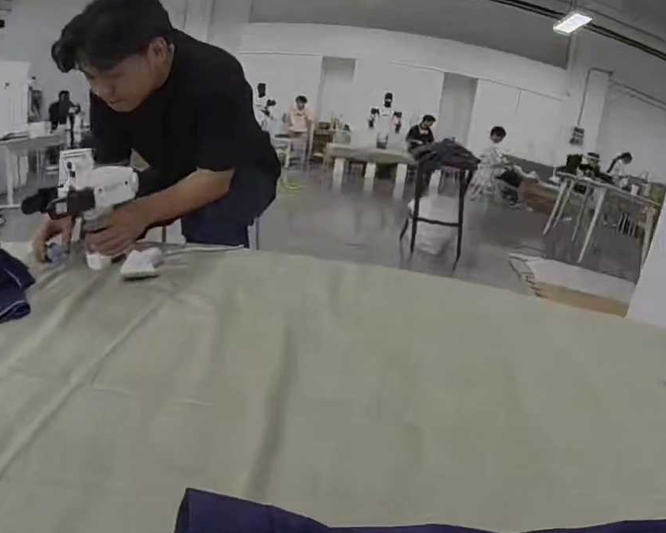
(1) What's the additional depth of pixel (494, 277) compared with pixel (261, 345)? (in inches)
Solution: ~90.3 inches.
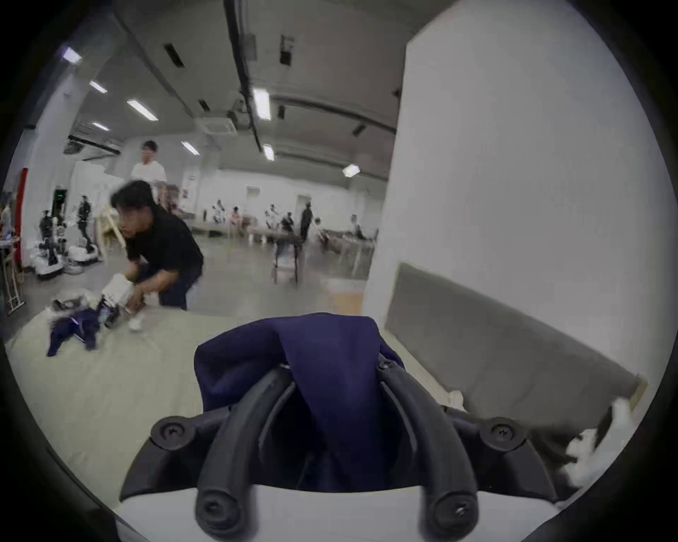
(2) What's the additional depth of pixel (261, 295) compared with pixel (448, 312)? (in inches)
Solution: ~71.8 inches.
